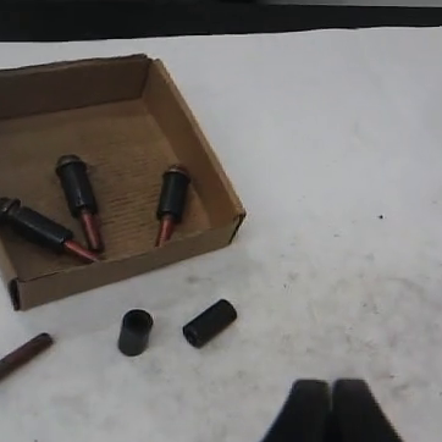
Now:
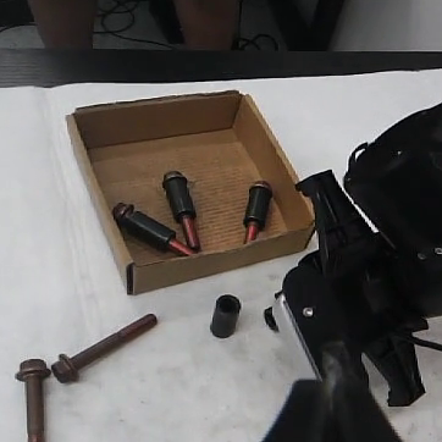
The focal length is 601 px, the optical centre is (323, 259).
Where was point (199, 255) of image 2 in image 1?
[101, 263]
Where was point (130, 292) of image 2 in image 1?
[17, 308]
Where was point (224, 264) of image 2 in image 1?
[132, 268]
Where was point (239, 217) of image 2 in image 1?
[152, 209]
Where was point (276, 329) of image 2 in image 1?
[196, 344]
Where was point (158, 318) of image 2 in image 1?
[52, 337]
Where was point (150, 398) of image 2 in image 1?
[46, 435]
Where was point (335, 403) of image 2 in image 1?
on the gripper
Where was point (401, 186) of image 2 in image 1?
moved
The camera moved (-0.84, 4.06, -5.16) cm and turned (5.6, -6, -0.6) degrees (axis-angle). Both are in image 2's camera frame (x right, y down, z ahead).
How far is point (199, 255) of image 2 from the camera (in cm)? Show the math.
Same point in image 1: (101, 263)
Lens distortion: small
Without the rotation = (101, 263) rotated by (-5.6, 6, 0.6) degrees = (169, 319)
Shift in y = 319 - 255 = 64 px
Pixels from centre = 319 - 259 = 60 px
Depth = (focal length * move down - pixels from centre * move ahead) / shift = (601 * 4.06 - 60 * (-5.16)) / 64 = (2440.06 - (-309.6)) / 64 = 2749.66 / 64 = 43.0 cm
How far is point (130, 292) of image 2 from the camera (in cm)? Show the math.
Same point in image 1: (17, 308)
Lens distortion: small
Without the rotation = (17, 308) rotated by (-5.6, 6, 0.6) degrees = (89, 361)
Shift in y = 361 - 292 = 69 px
Pixels from centre = 361 - 259 = 102 px
Depth = (focal length * move down - pixels from centre * move ahead) / shift = (601 * 4.06 - 102 * (-5.16)) / 69 = (2440.06 - (-526.32)) / 69 = 2966.38 / 69 = 43.0 cm
